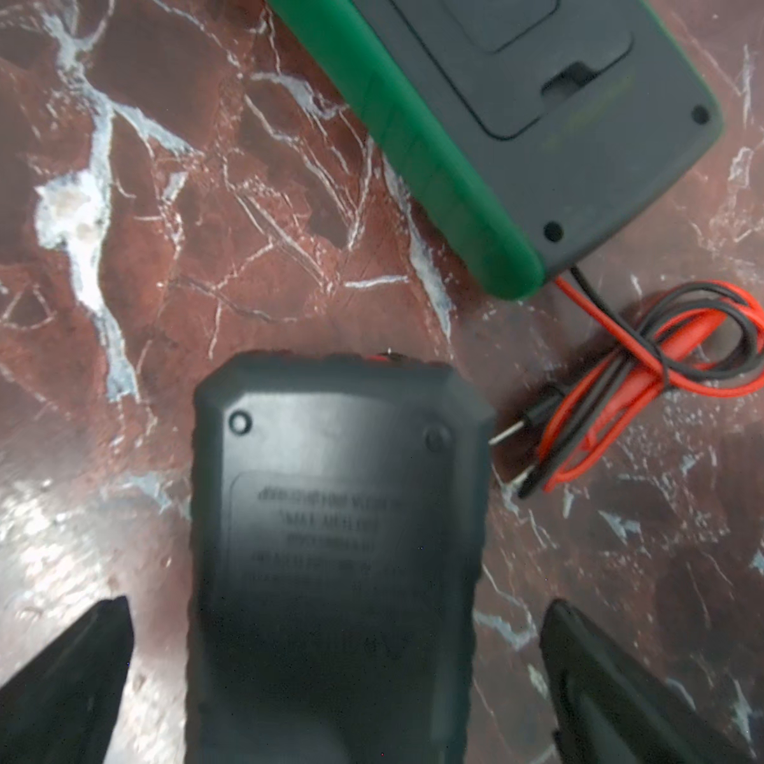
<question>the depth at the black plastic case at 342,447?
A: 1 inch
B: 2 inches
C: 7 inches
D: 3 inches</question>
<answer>D</answer>
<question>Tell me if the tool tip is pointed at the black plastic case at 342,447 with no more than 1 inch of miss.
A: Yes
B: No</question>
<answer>B</answer>
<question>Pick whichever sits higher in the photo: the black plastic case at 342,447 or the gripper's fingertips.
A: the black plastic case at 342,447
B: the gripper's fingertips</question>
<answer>A</answer>
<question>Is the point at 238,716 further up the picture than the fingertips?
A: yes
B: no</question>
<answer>B</answer>
